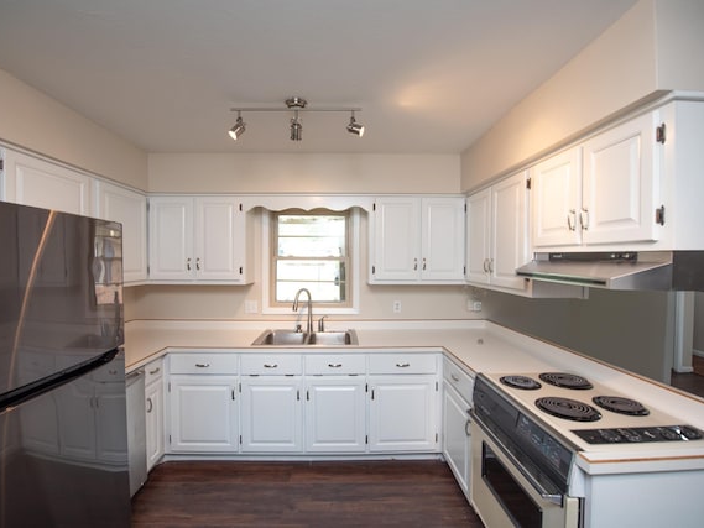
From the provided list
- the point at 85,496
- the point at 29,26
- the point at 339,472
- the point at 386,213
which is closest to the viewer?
the point at 85,496

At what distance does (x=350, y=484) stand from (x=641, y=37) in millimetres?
2743

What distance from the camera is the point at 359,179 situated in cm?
290

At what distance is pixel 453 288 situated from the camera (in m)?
3.20

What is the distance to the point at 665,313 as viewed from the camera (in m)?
1.50

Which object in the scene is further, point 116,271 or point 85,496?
point 116,271

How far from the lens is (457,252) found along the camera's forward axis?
294 cm

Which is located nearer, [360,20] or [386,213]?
[360,20]

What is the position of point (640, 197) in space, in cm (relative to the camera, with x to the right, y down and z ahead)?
(106, -24, 127)

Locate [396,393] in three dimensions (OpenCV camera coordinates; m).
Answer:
(0.33, 0.98, 2.55)

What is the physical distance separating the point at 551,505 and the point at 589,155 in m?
1.42

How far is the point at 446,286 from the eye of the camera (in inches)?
125

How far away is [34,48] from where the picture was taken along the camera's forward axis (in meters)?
1.42

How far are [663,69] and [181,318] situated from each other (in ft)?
11.3

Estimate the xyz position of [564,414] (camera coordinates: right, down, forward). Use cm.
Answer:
(85, 61, 138)

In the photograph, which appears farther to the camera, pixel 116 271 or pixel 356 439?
pixel 356 439

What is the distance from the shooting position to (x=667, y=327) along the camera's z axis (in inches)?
59.2

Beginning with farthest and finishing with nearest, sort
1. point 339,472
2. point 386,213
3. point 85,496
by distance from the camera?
point 386,213 > point 339,472 > point 85,496

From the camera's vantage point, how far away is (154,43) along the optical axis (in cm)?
141

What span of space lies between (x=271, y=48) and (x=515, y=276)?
1825 millimetres

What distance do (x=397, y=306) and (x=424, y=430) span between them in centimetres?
106

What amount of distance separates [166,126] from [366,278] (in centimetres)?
198

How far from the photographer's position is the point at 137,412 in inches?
82.2
